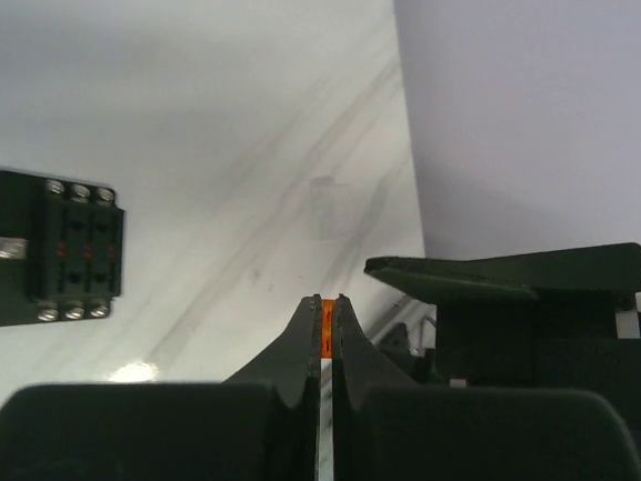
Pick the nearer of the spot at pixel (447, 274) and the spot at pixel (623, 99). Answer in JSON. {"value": "spot at pixel (447, 274)"}
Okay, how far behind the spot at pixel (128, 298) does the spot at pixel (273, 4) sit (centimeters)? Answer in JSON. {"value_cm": 13.5}
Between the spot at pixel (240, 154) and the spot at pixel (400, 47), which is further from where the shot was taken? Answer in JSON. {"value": "spot at pixel (400, 47)"}
